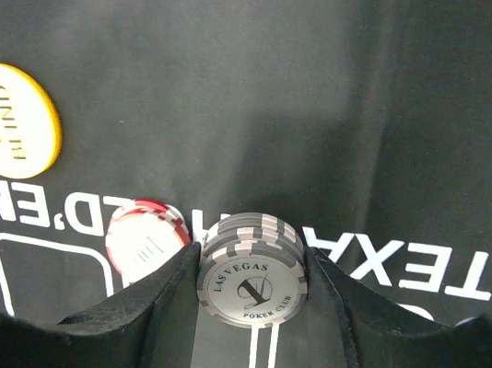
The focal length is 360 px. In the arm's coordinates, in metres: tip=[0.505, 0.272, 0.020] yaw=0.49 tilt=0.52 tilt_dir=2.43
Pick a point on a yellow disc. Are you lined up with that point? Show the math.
Yellow disc: pixel (13, 119)
Where the gripper would land: (252, 251)
Error right in the picture ≈ -0.109 m
Error up in the picture ≈ 0.049 m
Picture right, in the arm's axes = (cos(yaw), sin(yaw)) = (cos(0.49), sin(0.49)) = (0.882, 0.471)
Picture up, in the arm's axes = (-sin(yaw), cos(yaw)) = (-0.471, 0.882)
Move = error right × picture right + error up × picture up = -0.109 × (0.882, 0.471) + 0.049 × (-0.471, 0.882) = (-0.119, -0.008) m
Goal = tip + move = (0.505, 0.272) + (-0.119, -0.008) = (0.386, 0.264) m
Length of the move = √((-0.119)² + (-0.008)²) = 0.119 m
Lined up (within 0.02 m)? 0.119 ≥ 0.02, so no
